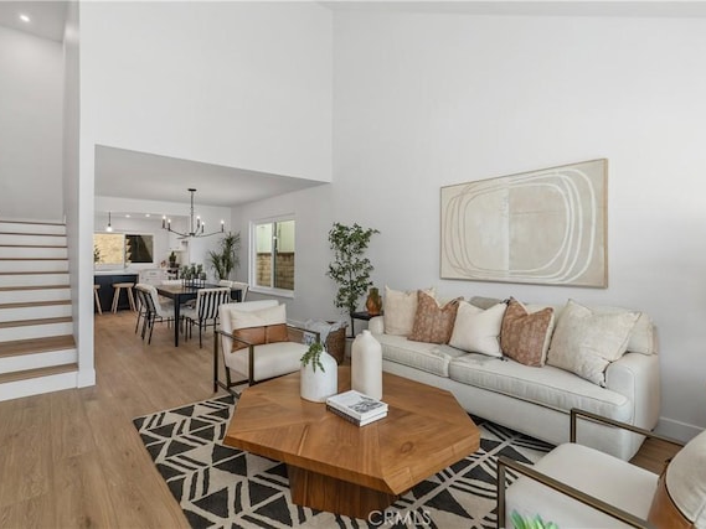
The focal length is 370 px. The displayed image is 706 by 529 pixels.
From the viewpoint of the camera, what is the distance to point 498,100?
3.70 m

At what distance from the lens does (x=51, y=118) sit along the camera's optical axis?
6.56m

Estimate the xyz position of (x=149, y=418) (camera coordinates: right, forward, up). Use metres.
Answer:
(-1.59, 2.83, -1.20)

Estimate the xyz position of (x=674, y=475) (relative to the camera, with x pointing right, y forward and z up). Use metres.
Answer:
(0.91, 1.08, -0.60)

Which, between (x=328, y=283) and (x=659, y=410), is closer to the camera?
(x=659, y=410)

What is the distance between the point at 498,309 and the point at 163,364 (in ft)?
11.9

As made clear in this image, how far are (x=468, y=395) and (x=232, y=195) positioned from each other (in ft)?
17.7

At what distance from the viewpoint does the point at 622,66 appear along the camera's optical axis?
298 centimetres

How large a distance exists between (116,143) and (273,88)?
2.13 meters

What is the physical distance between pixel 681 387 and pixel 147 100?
537 centimetres

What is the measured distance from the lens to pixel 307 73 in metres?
5.19

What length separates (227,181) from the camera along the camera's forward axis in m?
5.45

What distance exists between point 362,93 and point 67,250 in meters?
4.70

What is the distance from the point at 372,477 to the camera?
4.78 feet

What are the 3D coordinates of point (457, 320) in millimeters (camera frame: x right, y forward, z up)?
(918, 3300, -494)

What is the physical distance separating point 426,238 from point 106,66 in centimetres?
377

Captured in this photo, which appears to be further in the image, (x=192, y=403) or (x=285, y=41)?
(x=285, y=41)

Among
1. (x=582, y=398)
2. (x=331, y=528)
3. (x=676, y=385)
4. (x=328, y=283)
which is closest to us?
(x=331, y=528)

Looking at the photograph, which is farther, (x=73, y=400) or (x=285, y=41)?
(x=285, y=41)

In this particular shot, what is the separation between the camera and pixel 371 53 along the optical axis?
4879 mm

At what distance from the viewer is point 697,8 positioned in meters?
2.60

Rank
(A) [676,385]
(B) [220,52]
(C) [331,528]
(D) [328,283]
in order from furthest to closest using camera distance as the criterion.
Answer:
(D) [328,283], (B) [220,52], (A) [676,385], (C) [331,528]

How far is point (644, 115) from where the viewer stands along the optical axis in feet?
9.51
